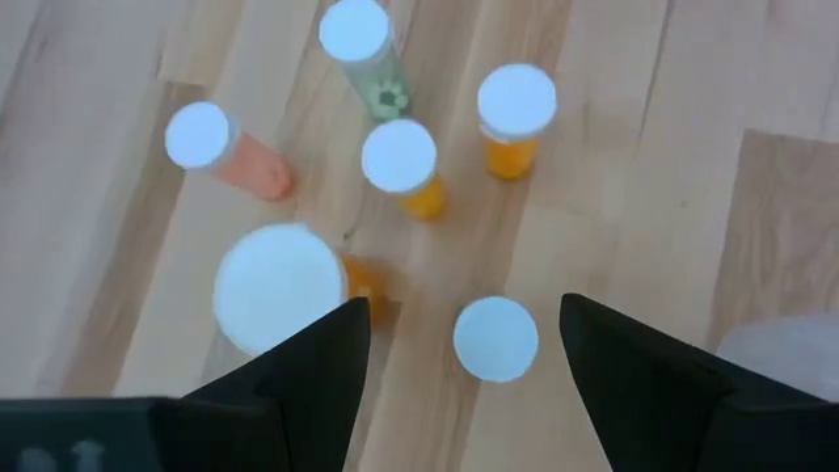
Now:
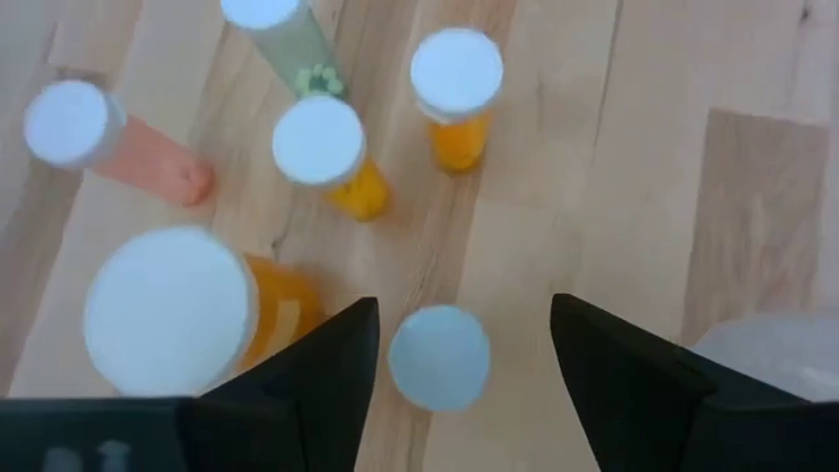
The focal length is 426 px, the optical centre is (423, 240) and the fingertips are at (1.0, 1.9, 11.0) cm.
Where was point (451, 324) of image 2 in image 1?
[503, 313]
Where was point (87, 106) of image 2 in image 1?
[212, 125]
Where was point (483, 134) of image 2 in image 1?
[535, 151]
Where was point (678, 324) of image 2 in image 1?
[705, 322]
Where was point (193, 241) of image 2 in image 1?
[300, 235]
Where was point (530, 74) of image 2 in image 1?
[577, 94]
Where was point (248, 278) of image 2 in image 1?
[341, 271]
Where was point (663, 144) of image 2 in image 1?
[699, 161]
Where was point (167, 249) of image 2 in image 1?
[279, 240]
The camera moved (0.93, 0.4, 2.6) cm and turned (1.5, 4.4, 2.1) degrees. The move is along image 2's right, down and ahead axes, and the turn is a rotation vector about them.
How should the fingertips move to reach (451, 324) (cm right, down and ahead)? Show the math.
Same point in image 1: (503, 313)
Lens distortion: small
Corrected for the turn = (503, 313) rotated by (-1.5, -4.4, -2.1) degrees = (473, 321)
Disparity in x = 473 − 451 = 22 px
Pixels from centre = 473 − 423 = 50 px
Depth = (focal length × move right − pixels from centre × move ahead) ÷ disparity = (426 × 0.93 − 50 × 2.6) ÷ 22 = (396.18 − 130) ÷ 22 = 266.18 ÷ 22 = 12.1 cm
Right of the camera = (x − centre x) × depth ÷ focal length = (451 − 423) × 12.1 ÷ 426 = 0.8 cm
Down from the camera = (y − centre y) × depth ÷ focal length = (324 − 240) × 12.1 ÷ 426 = 2.4 cm
Offset = (right, down, depth) − fingertips = (0.8, 2.4, 12.1) − (1.0, 1.9, 11.0) = (-0.2, 0.5, 1.1) cm
Between the fingers? maybe
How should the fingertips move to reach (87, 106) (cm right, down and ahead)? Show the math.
Same point in image 1: (212, 125)
Lens distortion: small
Corrected for the turn = (212, 125) rotated by (-1.5, -4.4, -2.1) degrees = (167, 141)
Disparity in x = 167 − 87 = 80 px
Pixels from centre = 167 − 423 = -256 px
Depth = (focal length × move right − pixels from centre × move ahead) ÷ disparity = (426 × 0.93 − (-256) × 2.6) ÷ 80 = (396.18 − (-665.6)) ÷ 80 = 1061.78 ÷ 80 = 13.3 cm
Right of the camera ≈ -10.7 cm
Down from the camera ≈ -4.2 cm
Offset = (right, down, depth) − fingertips = (-10.7, -4.2, 13.3) − (1.0, 1.9, 11.0) = (-11.7, -6.1, 2.3) cm
Between the fingers? no
